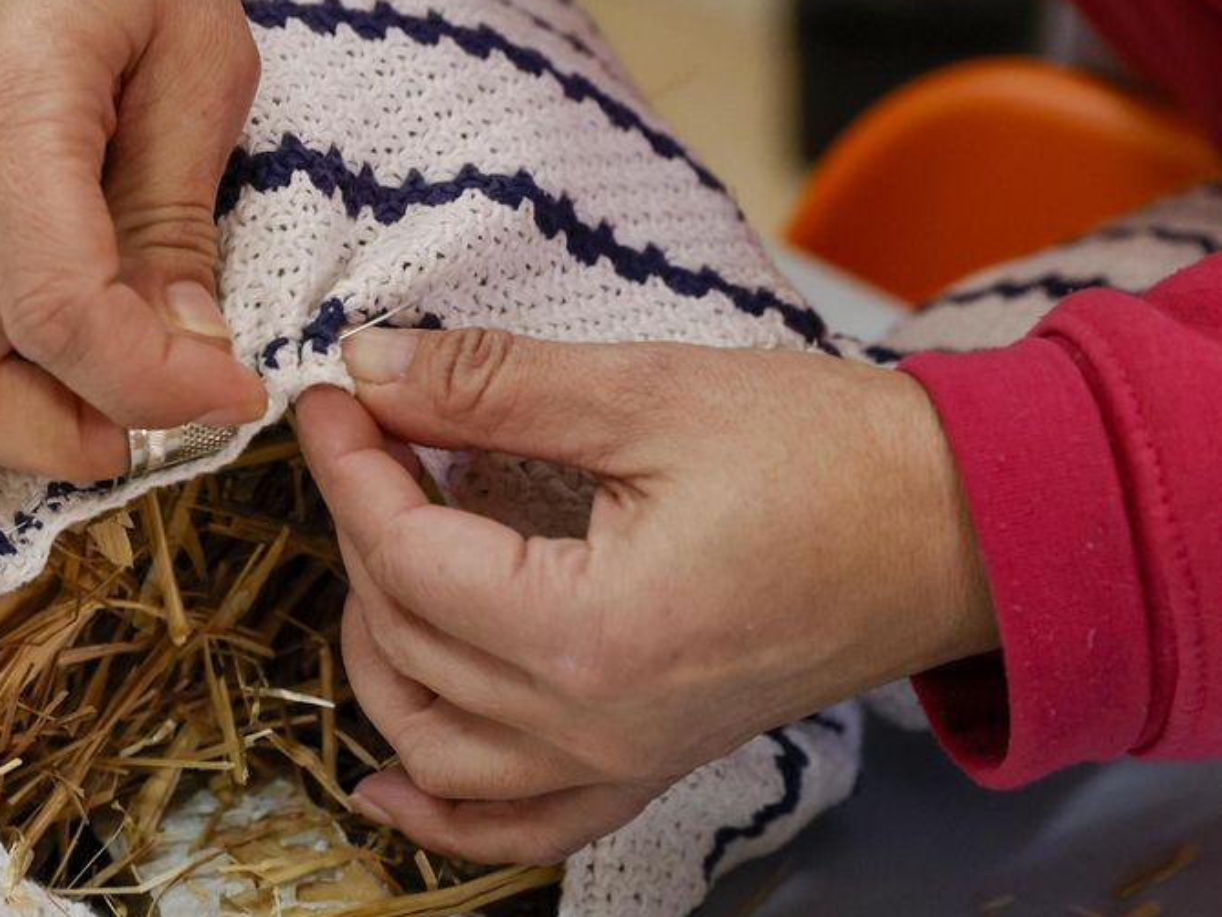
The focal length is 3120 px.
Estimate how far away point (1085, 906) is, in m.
0.796
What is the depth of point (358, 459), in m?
0.695
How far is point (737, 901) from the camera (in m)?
0.808
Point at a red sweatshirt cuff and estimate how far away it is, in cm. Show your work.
Location: (1040, 569)
Edges: (1021, 342), (1053, 771)
Span in pixels = √((1053 − 1021)² + (771 − 342)²) = 430 px
Real span ≈ 9.2 cm
Depth = focal length × real span ÷ span in pixels = 3120 × 9.2 ÷ 430 = 66.8 cm
